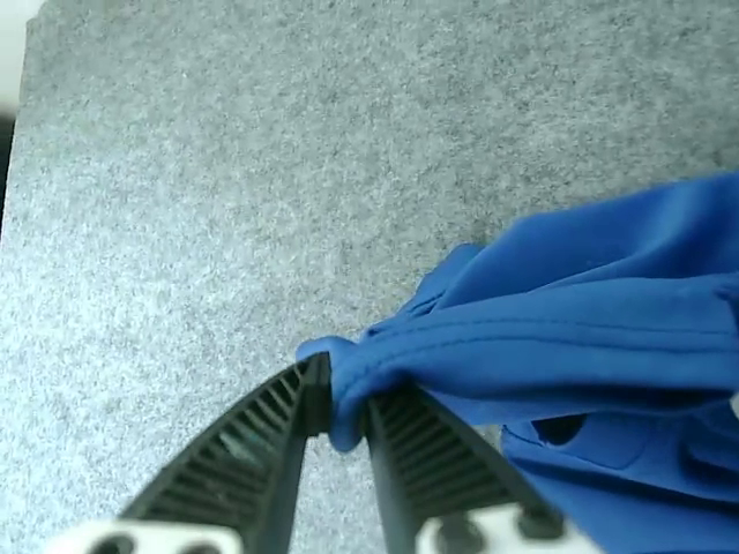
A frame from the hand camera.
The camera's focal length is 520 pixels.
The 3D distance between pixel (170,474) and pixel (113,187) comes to 13.7 inches.
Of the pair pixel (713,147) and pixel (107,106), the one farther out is pixel (107,106).
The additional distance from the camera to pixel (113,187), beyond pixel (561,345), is 10.6 inches.
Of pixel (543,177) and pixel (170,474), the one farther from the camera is pixel (543,177).
